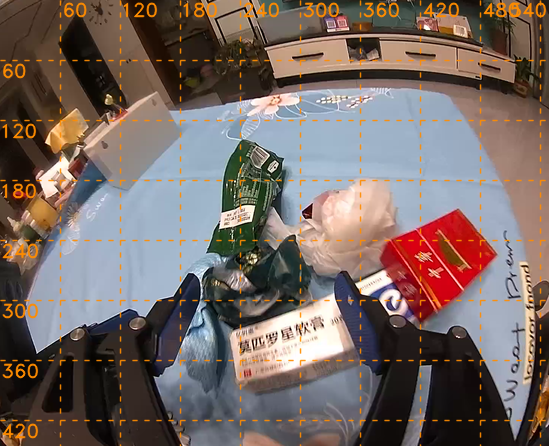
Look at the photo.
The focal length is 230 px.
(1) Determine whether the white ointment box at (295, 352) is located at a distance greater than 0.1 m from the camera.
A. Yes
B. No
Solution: A
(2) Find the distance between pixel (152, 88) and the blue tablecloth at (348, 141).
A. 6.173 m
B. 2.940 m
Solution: B
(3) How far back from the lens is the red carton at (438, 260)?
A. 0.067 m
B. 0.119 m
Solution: B
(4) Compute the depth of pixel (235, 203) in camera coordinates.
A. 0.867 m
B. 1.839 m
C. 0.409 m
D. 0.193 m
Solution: D
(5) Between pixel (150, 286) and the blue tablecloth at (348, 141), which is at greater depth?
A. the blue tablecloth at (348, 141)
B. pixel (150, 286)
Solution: A
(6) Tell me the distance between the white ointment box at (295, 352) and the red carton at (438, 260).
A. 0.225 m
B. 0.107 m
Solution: B
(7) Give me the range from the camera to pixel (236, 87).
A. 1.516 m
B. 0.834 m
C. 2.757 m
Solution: A
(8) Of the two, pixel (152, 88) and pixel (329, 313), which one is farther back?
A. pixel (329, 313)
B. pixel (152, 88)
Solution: B
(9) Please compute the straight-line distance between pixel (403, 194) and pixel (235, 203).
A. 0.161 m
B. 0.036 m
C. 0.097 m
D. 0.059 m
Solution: A
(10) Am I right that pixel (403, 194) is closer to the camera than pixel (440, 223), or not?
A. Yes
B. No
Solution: B
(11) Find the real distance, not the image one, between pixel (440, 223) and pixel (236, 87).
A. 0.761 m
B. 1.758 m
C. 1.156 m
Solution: B
